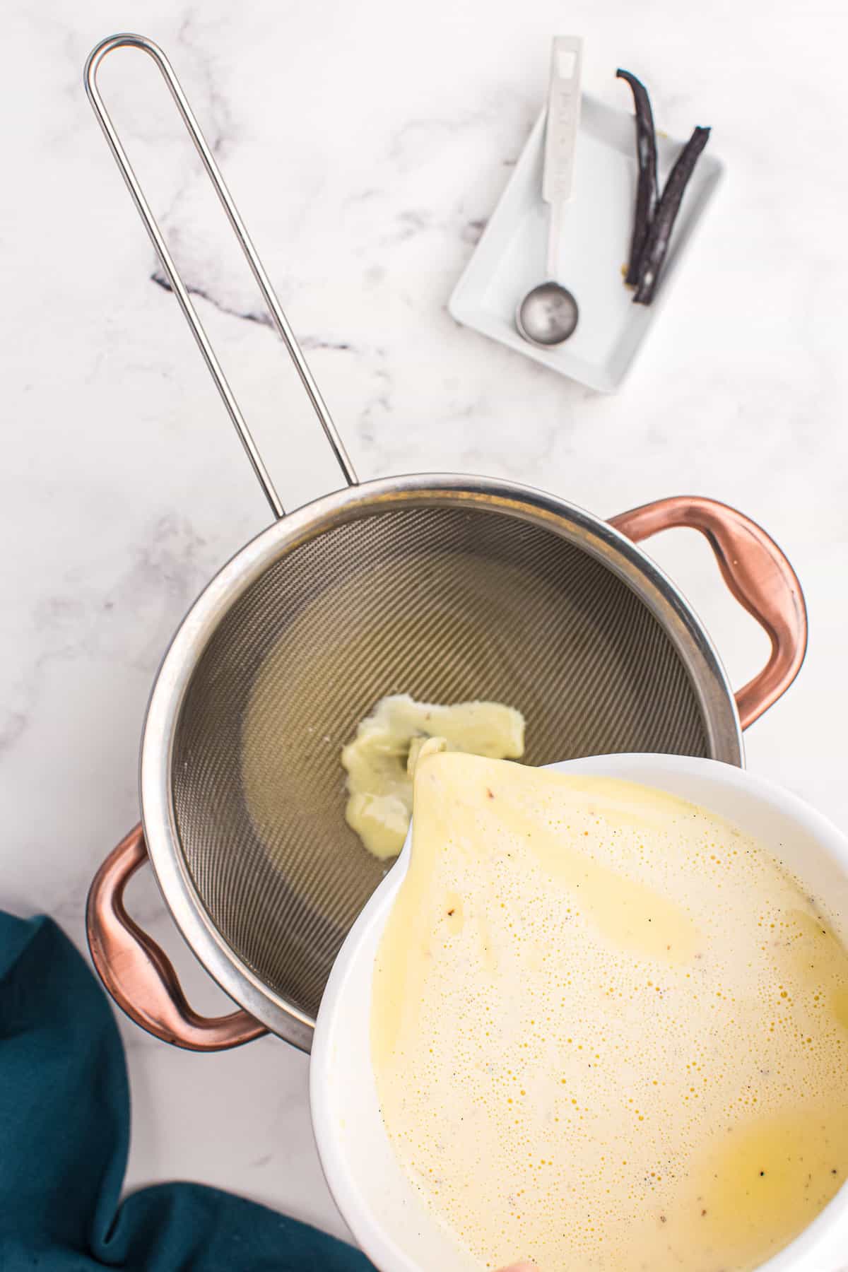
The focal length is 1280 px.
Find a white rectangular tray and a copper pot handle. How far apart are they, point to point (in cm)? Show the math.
White rectangular tray: at (580, 249), depth: about 49.7 cm
Copper pot handle: at (745, 581), depth: about 44.0 cm
Offset in the image plane: about 14.0 cm
Depth offset = 49.7 - 44.0 = 5.7 cm
Distance = sqrt(offset in the image plane^2 + depth offset^2) = sqrt(14.0^2 + 5.7^2) = 15.1 cm
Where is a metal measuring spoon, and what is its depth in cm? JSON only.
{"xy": [556, 191], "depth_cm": 47.8}
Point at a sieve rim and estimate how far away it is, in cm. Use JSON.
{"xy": [307, 529], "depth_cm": 41.3}
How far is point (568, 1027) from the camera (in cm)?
34.2
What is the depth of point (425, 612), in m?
0.46
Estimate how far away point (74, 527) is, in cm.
50.2
